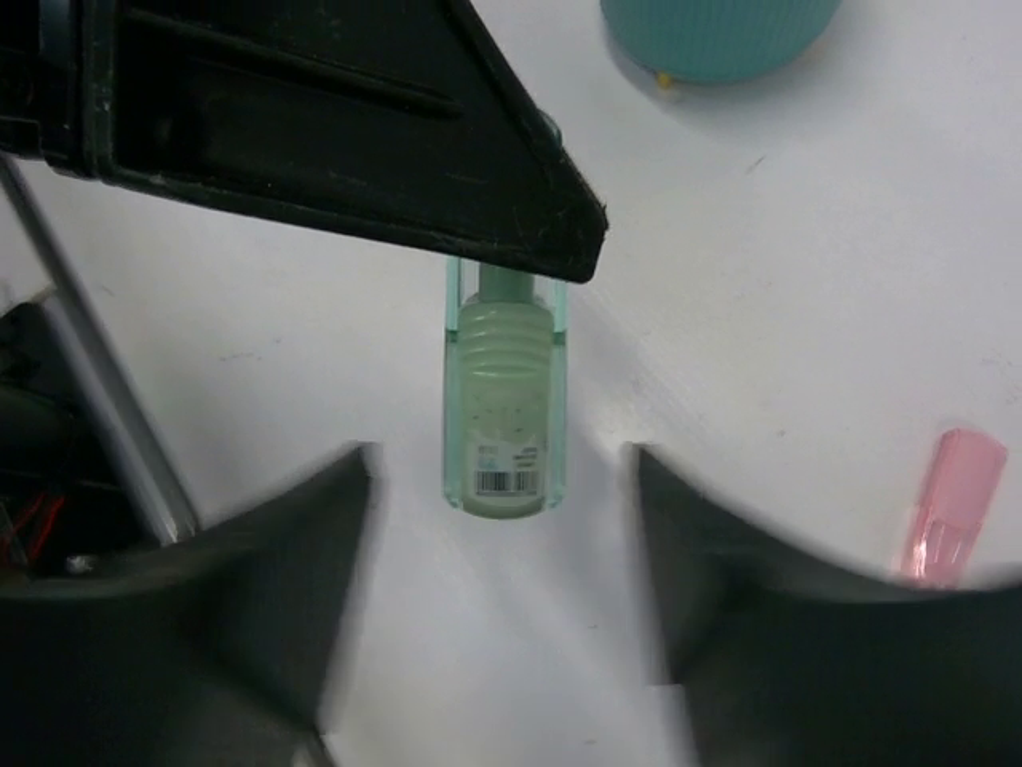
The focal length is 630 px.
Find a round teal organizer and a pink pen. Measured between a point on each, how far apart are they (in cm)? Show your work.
Round teal organizer: at (697, 40), depth ≈ 33.8 cm
Pink pen: at (963, 478), depth ≈ 29.4 cm
Offset in the image plane ≈ 25.8 cm
Depth offset = 33.8 - 29.4 = 4.4 cm
Total distance = √(offset in the image plane² + depth offset²) = √(25.8² + 4.4²) = 26.2 cm
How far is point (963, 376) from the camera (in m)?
0.317
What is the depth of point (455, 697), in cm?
31.0
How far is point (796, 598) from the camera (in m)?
0.062
